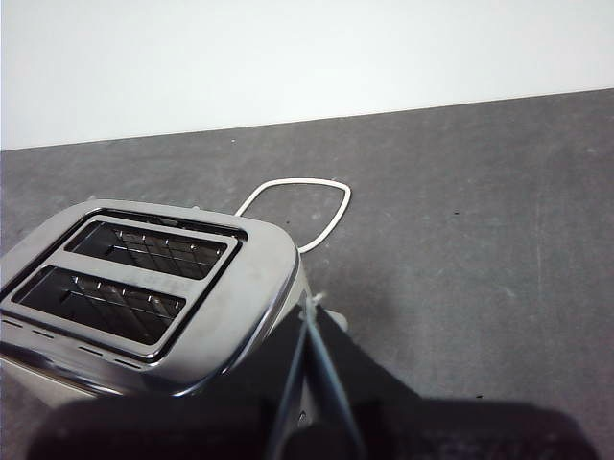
Comparing the spot at pixel [395, 222] and the spot at pixel [582, 303], the more distant object is the spot at pixel [395, 222].
Along the camera's viewing axis, the spot at pixel [109, 133] is 902 millimetres out.
The spot at pixel [86, 127] has a depth from the camera of 900 millimetres.
The distance from the camera to the spot at pixel [566, 330] exceeds that to the spot at pixel [200, 258] by 70 millimetres.
The spot at pixel [599, 375] has a depth from the camera of 375 millimetres.
From the spot at pixel [200, 258] to the spot at pixel [599, 375] it is 353 millimetres.
